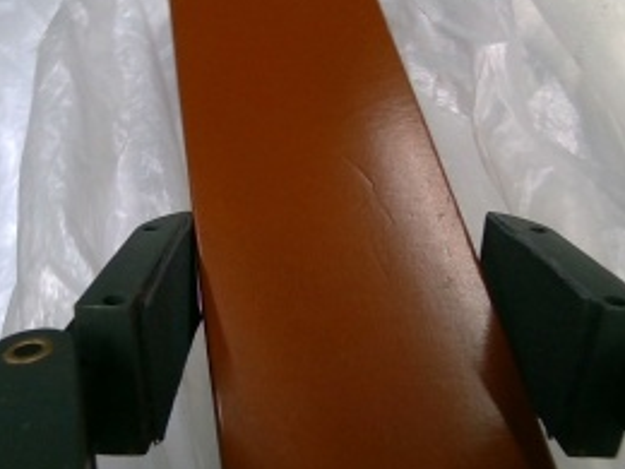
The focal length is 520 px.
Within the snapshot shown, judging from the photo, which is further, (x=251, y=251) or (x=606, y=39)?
(x=606, y=39)

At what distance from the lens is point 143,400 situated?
0.236ft

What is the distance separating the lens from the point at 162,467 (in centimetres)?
12.1

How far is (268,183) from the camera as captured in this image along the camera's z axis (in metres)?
0.10

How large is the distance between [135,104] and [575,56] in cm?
15.4

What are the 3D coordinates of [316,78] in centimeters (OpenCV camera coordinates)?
(0.1, -3.3, 11.1)

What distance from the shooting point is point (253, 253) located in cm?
9.1

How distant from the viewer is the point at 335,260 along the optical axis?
0.09m

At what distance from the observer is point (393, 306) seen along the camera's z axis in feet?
0.29

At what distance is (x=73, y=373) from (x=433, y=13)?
0.18 m

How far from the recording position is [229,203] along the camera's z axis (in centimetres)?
9.5

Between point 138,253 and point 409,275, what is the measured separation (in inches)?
1.78

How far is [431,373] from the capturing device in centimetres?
8.4

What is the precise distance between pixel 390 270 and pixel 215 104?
50 millimetres

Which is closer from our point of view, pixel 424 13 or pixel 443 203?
pixel 443 203

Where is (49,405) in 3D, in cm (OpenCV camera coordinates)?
(-2.9, 1.9, 5.6)

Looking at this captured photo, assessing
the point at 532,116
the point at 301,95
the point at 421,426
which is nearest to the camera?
the point at 421,426

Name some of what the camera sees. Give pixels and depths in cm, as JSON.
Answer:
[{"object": "block", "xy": [313, 258], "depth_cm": 9.1}]
